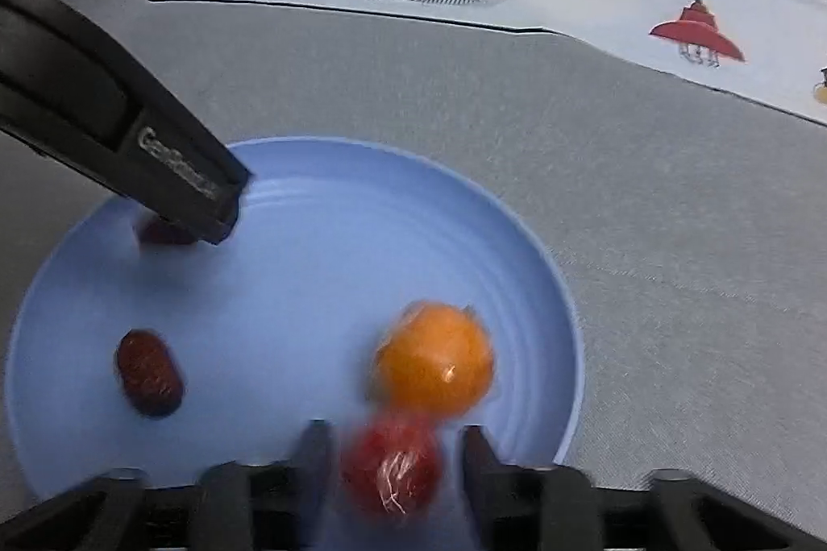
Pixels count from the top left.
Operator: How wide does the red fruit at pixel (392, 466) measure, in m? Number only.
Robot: 0.032
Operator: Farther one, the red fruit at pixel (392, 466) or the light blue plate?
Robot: light blue plate
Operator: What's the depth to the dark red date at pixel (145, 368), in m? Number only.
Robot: 0.187
